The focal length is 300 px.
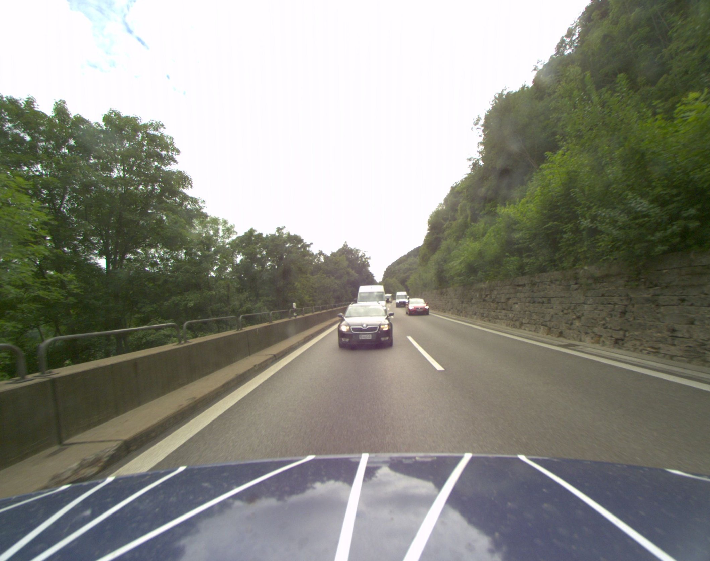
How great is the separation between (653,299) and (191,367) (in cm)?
978

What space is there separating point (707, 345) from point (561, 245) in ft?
19.8

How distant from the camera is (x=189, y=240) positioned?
64.5ft

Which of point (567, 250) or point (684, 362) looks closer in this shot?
point (684, 362)

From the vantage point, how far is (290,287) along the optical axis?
105 feet

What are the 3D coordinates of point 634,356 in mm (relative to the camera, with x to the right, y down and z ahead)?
(6393, 1727, 6610)

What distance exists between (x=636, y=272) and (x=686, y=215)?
148 cm

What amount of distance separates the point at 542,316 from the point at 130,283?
18.7 meters

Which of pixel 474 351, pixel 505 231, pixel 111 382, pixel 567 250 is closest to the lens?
pixel 111 382

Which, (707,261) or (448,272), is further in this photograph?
(448,272)

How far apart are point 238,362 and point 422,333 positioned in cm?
872

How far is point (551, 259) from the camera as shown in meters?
11.2

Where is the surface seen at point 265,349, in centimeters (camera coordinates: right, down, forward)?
(-274, 212, 933)

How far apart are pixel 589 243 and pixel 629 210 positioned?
2.04 m

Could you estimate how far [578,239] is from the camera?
32.0 feet

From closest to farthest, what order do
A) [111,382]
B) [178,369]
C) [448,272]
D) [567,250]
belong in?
[111,382]
[178,369]
[567,250]
[448,272]

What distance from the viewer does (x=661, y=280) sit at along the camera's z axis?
21.4 feet

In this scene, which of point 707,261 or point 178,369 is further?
point 707,261

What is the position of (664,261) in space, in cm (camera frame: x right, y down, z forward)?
(684, -40, 650)

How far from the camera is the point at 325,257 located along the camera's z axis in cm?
6532

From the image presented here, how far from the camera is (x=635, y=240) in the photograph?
7.12 meters

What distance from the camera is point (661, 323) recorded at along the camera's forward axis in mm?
6208

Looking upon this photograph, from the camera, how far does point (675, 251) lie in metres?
6.53
